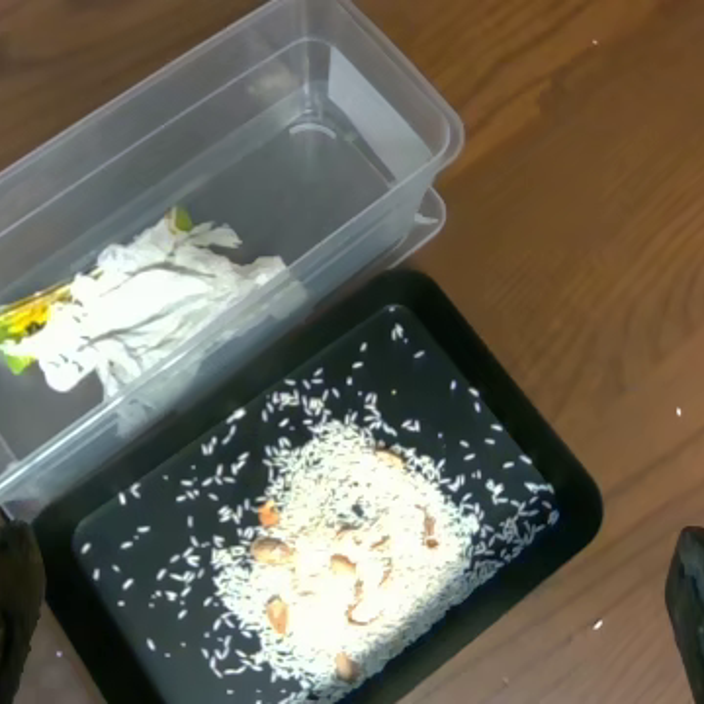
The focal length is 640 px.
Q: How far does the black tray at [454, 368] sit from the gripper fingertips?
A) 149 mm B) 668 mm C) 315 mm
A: C
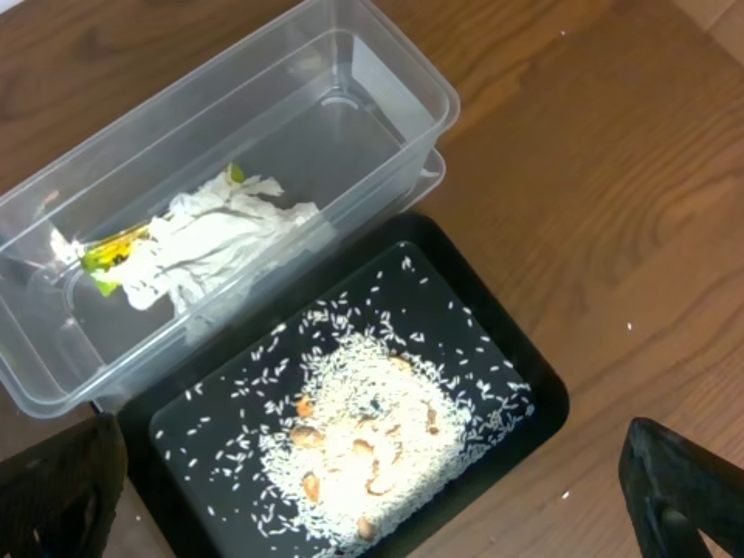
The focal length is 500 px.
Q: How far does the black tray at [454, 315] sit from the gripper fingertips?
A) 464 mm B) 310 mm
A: B
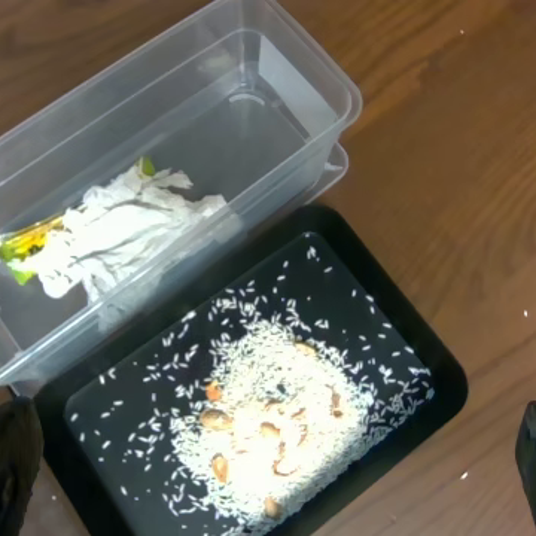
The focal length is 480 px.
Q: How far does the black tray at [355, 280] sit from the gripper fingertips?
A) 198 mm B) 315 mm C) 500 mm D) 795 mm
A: B
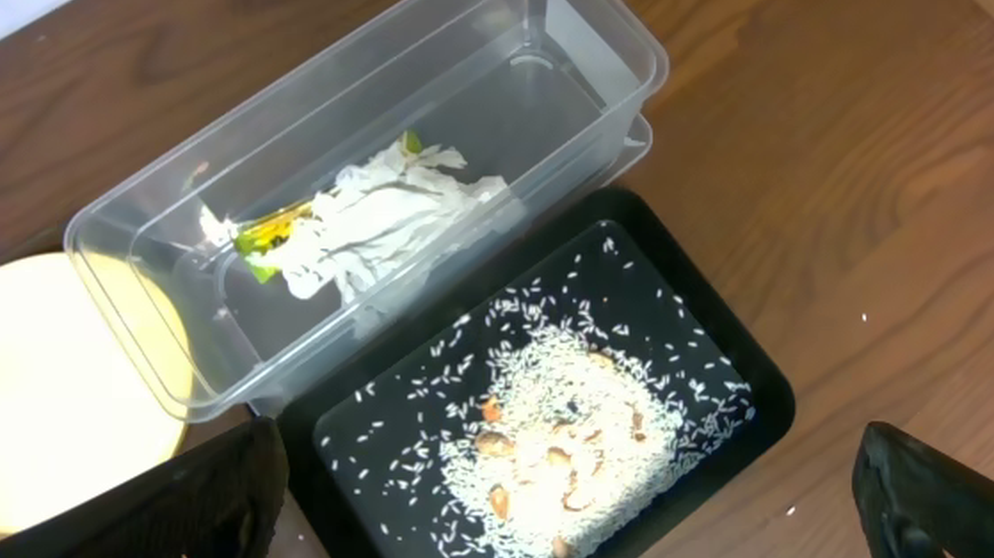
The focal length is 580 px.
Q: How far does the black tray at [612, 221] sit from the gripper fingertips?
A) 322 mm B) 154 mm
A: A
